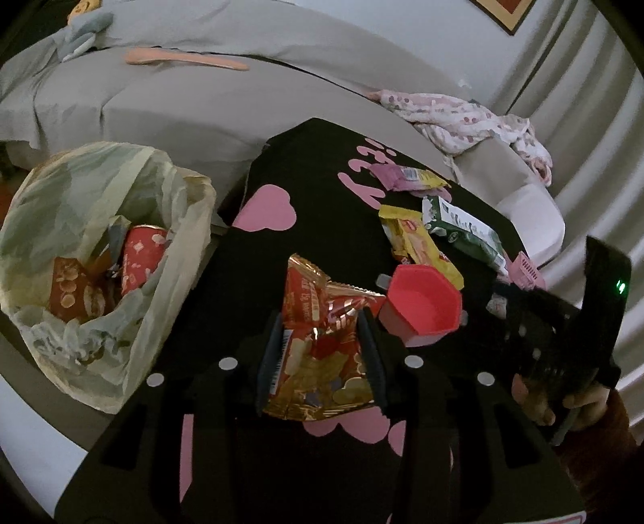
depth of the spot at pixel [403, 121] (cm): 77.2
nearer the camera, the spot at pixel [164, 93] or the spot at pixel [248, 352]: spot at pixel [248, 352]
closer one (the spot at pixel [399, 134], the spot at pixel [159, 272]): spot at pixel [159, 272]
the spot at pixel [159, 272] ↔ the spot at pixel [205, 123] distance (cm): 39.8
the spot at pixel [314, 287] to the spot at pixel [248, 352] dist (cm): 5.8
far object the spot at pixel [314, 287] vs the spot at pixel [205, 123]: spot at pixel [205, 123]
